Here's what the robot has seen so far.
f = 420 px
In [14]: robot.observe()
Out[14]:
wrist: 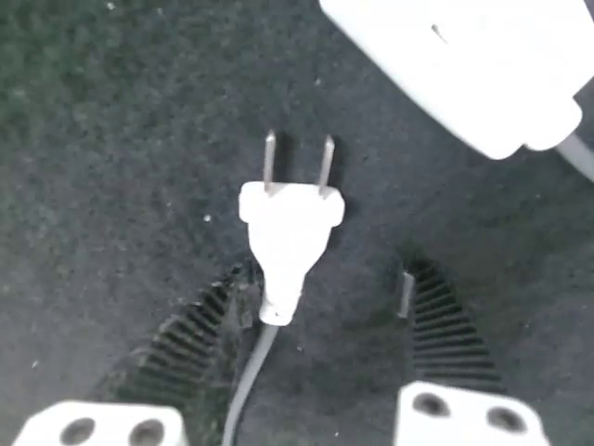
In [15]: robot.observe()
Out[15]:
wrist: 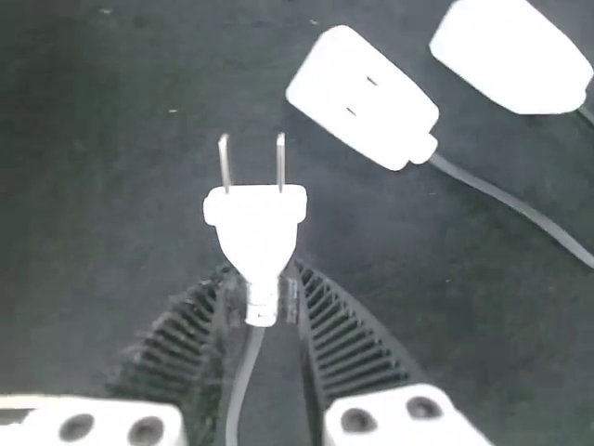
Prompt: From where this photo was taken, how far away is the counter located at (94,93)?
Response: 15.3 centimetres.

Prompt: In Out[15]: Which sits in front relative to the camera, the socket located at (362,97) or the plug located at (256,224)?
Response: The plug.

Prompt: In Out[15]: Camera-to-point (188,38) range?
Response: 15.2 centimetres.

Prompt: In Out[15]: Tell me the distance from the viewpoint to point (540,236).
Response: 19.4 centimetres.

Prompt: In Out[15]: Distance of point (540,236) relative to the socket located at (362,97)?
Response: 11.3 centimetres.

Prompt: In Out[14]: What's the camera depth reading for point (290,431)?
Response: 14.3 centimetres.

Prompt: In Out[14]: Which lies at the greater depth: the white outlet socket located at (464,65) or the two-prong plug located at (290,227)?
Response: The two-prong plug.

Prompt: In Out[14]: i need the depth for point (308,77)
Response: 9.3 centimetres.

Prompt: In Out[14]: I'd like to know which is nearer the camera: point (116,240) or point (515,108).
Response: Point (515,108).

